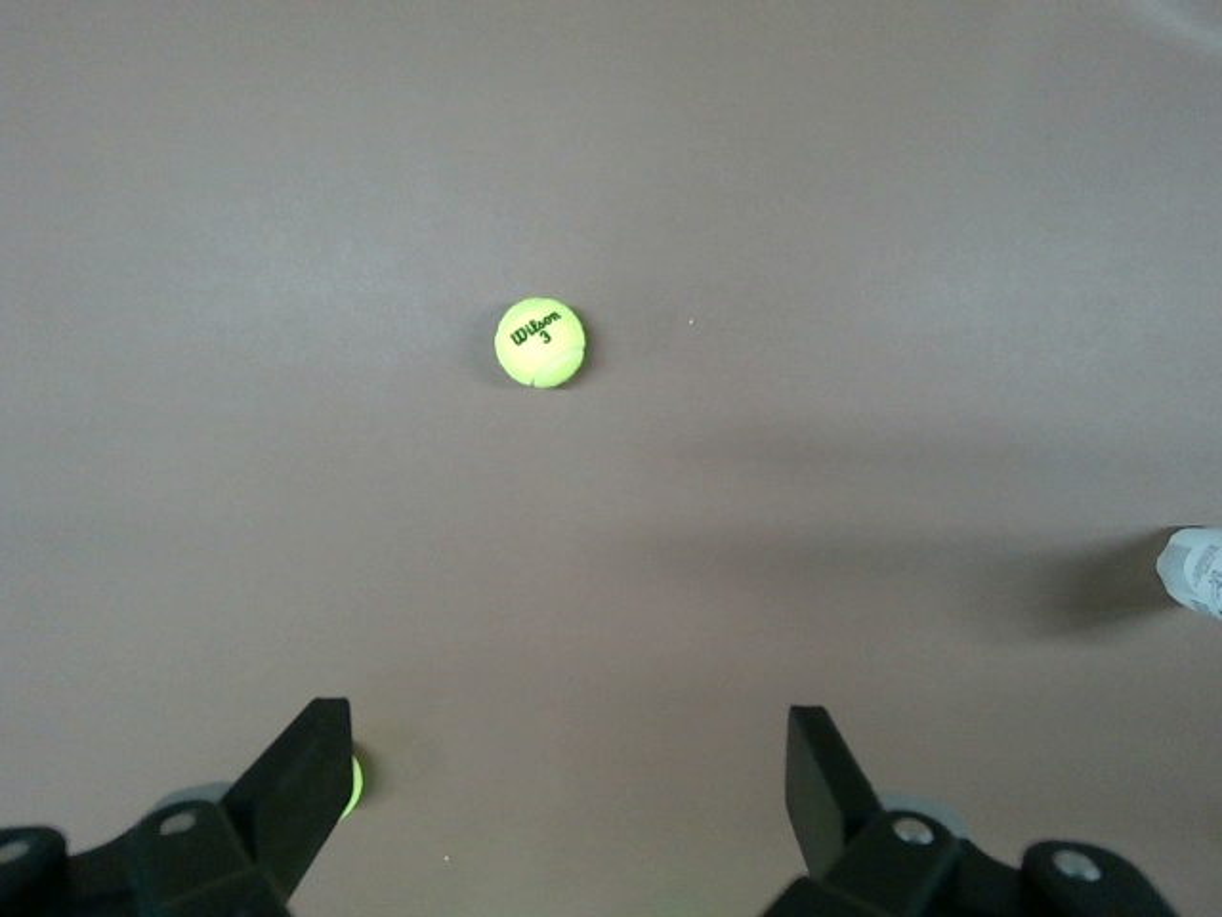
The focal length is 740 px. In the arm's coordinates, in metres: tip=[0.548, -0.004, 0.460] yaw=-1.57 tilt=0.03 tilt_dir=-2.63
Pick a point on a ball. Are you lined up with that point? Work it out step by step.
Ball: at (541, 335)
Where the gripper would land: (598, 478)
Offset right in the picture ≈ -0.038 m
Offset up in the picture ≈ 0.117 m
Picture right, in the arm's axes = (cos(yaw), sin(yaw)) = (cos(-1.57), sin(-1.57)) = (0.001, -1.000)
Picture up, in the arm's axes = (-sin(yaw), cos(yaw)) = (1.000, 0.001)
Move = offset right × picture right + offset up × picture up = -0.038 × (0.001, -1.000) + 0.117 × (1.000, 0.001) = (0.117, 0.038) m
New position = tip + move = (0.548, -0.004) + (0.117, 0.038) = (0.665, 0.034) m
Length of the move = √(0.117² + 0.038²) = 0.123 m
Lined up (within 0.02 m)? 0.123 ≥ 0.02, so no
